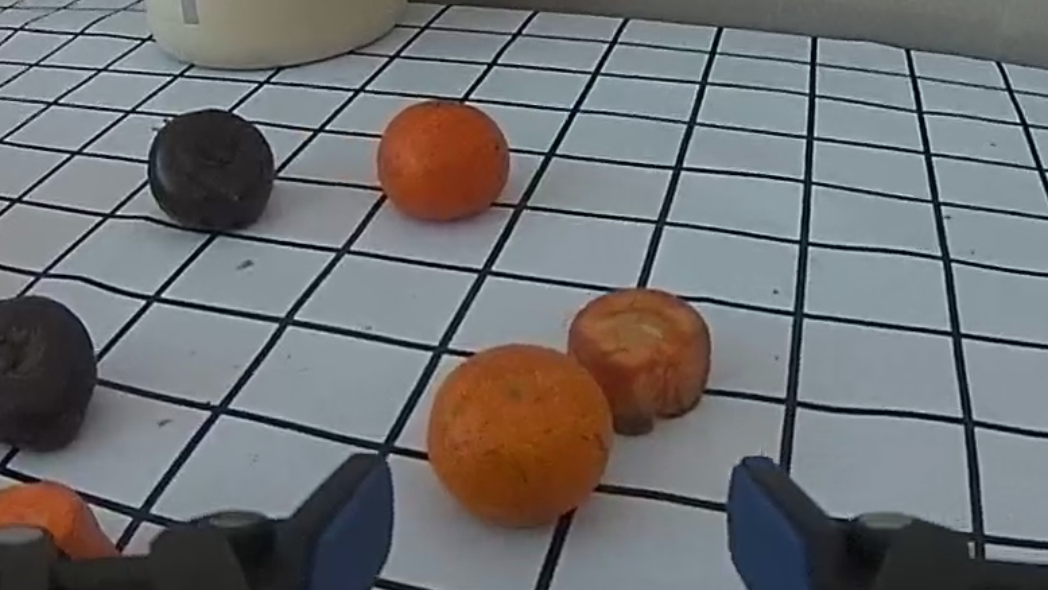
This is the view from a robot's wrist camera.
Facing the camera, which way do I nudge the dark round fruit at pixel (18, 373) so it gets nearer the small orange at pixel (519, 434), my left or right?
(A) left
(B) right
(A) left
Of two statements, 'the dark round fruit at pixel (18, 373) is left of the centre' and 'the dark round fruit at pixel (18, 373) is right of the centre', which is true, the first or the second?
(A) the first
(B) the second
(A) the first
